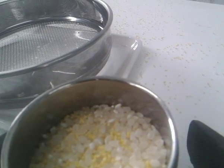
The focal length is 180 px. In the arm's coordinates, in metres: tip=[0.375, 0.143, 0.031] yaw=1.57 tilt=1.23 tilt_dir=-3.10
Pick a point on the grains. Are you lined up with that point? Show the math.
Grains: pixel (107, 142)
Spot straight below the gripper: (117, 131)
Error right in the image ≈ -0.002 m
Error up in the image ≈ -0.023 m
Image right, in the arm's axes = (cos(yaw), sin(yaw)) = (cos(1.57), sin(1.57)) = (0.001, 1.000)
Image up, in the arm's axes = (-sin(yaw), cos(yaw)) = (-1.000, 0.001)
Move = error right * image right + error up * image up = -0.002 * (0.001, 1.000) + (-0.023) * (-1.000, 0.001) = (0.023, -0.002) m
New position = tip + move = (0.375, 0.143) + (0.023, -0.002) = (0.398, 0.141) m
Length of the move = sqrt(0.023^2 + (-0.002)^2) = 0.023 m
Lined up (within 0.02 m)? 0.023 >= 0.02, so no
